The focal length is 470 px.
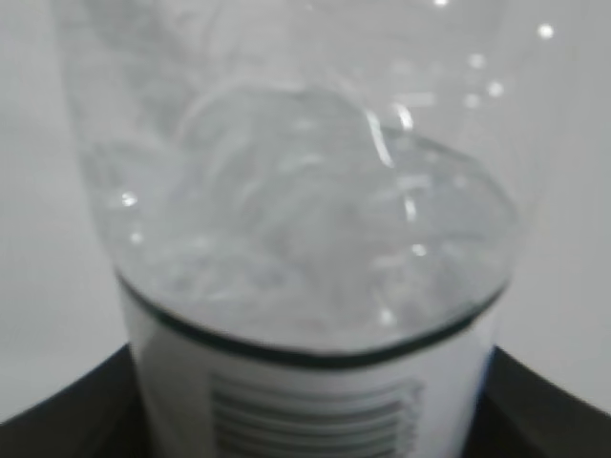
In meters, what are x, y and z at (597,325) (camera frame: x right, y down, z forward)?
(0.242, 0.095, 0.394)

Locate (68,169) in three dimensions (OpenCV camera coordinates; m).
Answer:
(-0.210, -0.037, 0.415)

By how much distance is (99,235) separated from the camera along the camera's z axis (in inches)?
15.87

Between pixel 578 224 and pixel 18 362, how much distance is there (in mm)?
461

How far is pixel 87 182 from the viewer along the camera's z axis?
41.8 centimetres

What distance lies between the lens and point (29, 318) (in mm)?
325

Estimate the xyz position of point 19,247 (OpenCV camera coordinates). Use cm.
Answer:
(-20.9, 2.6, 34.4)

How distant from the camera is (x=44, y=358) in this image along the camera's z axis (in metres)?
0.321

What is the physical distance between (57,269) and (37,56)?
0.223m

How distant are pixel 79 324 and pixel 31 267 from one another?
0.055 meters

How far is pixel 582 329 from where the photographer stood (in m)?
0.394

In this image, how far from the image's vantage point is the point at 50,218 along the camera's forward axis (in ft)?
1.235

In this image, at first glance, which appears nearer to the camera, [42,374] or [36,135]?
[42,374]

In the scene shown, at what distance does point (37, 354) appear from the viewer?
1.046ft

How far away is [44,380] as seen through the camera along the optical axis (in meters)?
0.315

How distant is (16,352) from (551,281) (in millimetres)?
417

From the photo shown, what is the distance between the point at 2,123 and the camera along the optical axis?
38.2 cm

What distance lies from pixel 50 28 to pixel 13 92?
113 mm

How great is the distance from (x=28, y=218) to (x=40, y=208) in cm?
1.6
